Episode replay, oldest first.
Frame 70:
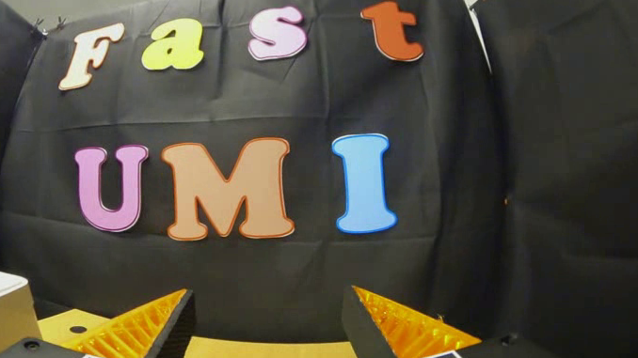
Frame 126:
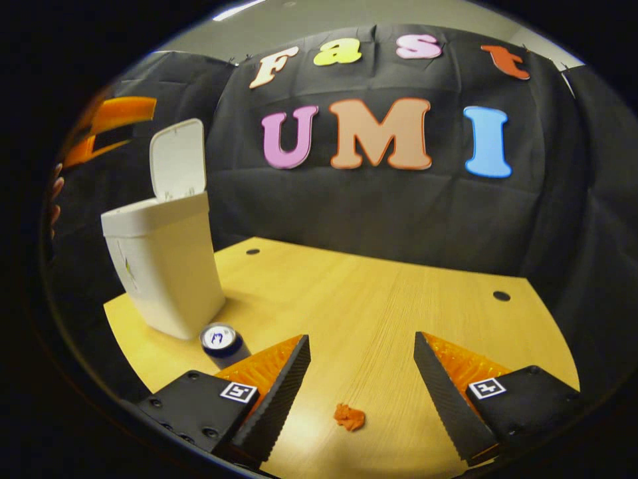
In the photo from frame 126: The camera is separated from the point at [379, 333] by thirty-four centimetres.
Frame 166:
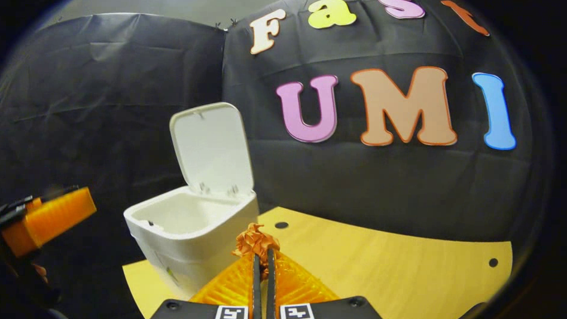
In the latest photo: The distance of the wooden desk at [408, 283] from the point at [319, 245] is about thirty-one centimetres.
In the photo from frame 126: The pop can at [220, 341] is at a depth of twenty centimetres.
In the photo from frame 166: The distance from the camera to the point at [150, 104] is eighty-nine centimetres.
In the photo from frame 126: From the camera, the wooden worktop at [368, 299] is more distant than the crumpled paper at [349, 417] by twenty-eight centimetres.
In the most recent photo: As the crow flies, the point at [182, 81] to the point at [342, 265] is one hundred twenty-six centimetres.
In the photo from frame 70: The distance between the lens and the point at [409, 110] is eighty-eight centimetres.
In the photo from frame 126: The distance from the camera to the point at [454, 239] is sixty-three centimetres.
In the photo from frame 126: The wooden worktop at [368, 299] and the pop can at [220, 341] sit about thirty-four centimetres from each other.
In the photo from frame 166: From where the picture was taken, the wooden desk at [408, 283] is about thirty centimetres away.
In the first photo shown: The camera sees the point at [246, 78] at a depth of eighty-eight centimetres.
